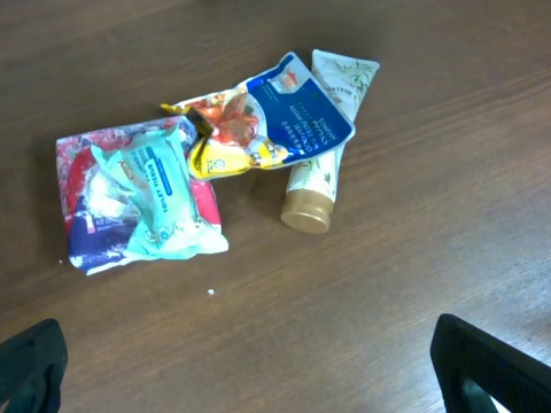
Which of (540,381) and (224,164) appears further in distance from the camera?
(224,164)

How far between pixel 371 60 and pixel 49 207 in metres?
0.398

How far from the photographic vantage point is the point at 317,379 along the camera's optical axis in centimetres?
35.5

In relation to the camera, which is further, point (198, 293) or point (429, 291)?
point (429, 291)

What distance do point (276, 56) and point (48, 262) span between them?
33.4cm

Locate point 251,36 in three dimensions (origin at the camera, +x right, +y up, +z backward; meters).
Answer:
(-0.029, 0.204, -0.444)

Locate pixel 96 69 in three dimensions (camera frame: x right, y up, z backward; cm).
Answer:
(-20.2, 15.6, -40.8)

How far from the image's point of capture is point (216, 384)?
1.122ft

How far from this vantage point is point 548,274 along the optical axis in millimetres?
413

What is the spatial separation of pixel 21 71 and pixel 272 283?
1.192 feet

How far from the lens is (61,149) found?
1.075ft

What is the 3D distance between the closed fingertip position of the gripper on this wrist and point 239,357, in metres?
0.280

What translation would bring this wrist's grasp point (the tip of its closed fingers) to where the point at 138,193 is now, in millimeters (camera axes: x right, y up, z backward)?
(-105, 45, -204)

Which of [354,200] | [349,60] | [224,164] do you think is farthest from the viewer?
[349,60]

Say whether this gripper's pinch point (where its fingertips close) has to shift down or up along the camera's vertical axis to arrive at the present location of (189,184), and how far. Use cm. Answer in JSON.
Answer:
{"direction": "up", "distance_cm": 5.4}

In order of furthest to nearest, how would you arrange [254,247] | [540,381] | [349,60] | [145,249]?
[349,60] > [254,247] > [145,249] > [540,381]

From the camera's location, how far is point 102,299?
0.347 metres

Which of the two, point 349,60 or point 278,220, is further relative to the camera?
point 349,60

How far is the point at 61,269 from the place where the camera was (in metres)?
0.349

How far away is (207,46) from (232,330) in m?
0.320

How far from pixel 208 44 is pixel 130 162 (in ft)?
0.695

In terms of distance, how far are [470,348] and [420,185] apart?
0.362 meters

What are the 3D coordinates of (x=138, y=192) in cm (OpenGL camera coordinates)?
(-11.2, 1.2, -29.8)

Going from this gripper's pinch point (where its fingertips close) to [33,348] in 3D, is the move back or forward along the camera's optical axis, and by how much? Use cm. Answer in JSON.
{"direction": "back", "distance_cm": 1.7}

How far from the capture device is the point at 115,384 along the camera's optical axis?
33.0cm

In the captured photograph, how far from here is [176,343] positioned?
346 millimetres

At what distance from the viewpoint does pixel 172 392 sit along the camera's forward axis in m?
0.335
